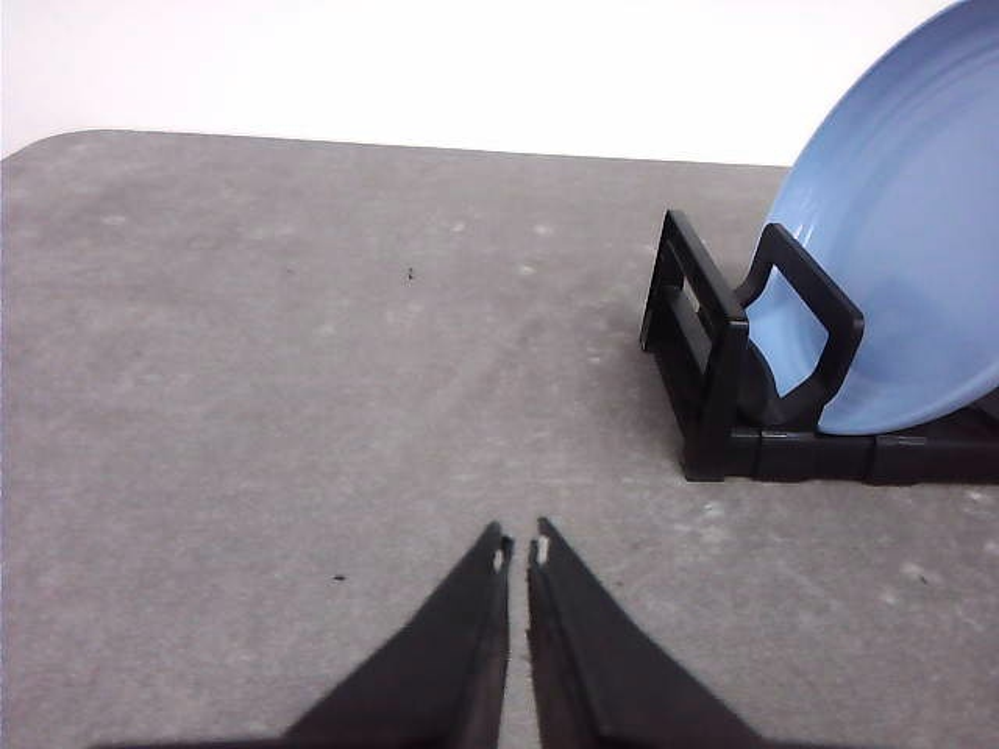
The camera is 0.205 meters above the table.
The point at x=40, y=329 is 0.000 meters above the table.
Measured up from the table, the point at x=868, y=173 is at 0.101 meters.
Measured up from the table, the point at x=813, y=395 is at 0.038 meters.
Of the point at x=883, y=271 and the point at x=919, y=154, the point at x=883, y=271 is lower.
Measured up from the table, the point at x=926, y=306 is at 0.071 meters.
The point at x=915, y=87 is 0.144 meters above the table.
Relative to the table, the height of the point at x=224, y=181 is 0.000 meters.
